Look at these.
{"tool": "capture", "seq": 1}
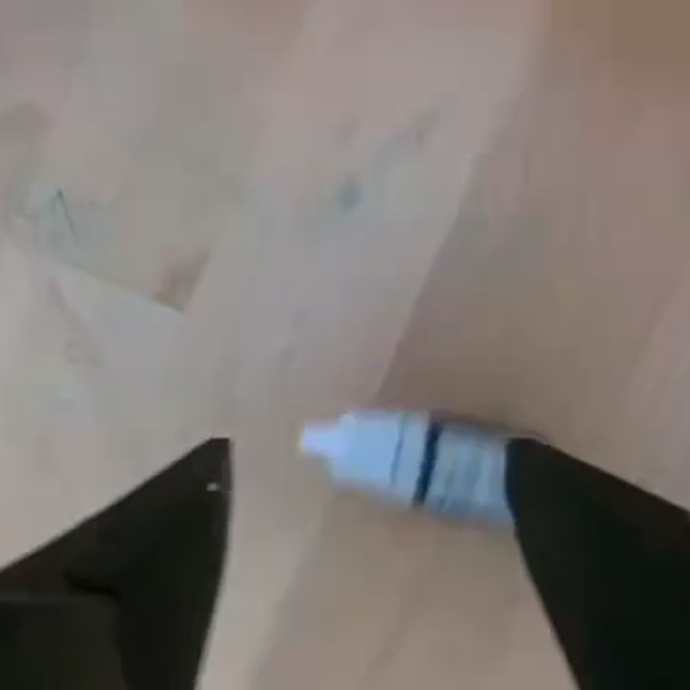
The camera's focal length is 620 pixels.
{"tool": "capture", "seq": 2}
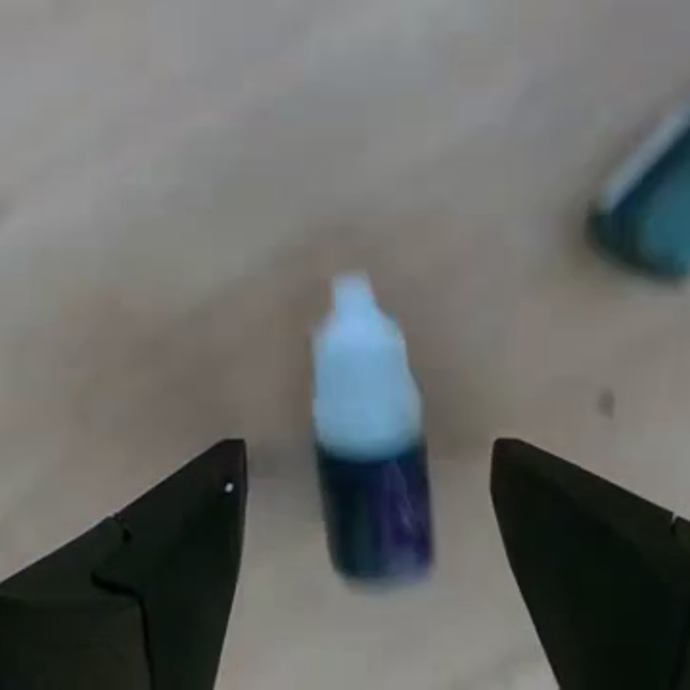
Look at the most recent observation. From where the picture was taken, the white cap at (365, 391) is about 4.0 in away.
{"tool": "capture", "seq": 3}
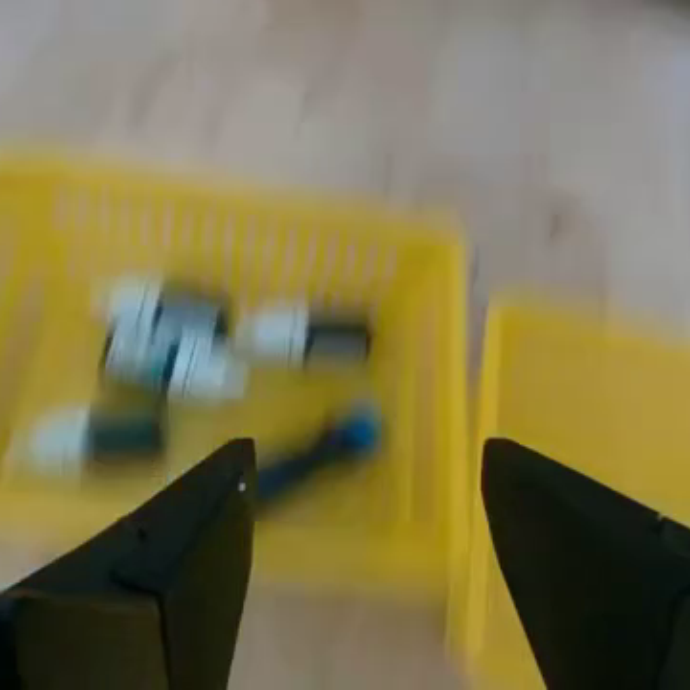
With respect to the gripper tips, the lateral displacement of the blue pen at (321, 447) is 0.3 in left.
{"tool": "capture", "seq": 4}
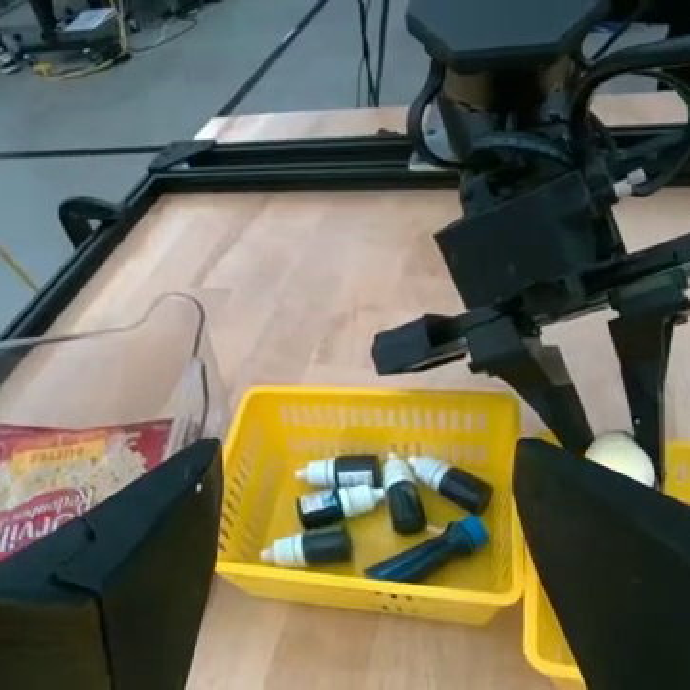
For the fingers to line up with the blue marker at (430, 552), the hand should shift 2.0 in right.
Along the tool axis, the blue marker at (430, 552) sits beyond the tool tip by 6.4 in.
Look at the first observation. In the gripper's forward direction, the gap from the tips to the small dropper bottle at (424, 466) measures 0.5 in.
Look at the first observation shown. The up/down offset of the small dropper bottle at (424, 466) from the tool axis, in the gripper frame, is 0.3 in down.
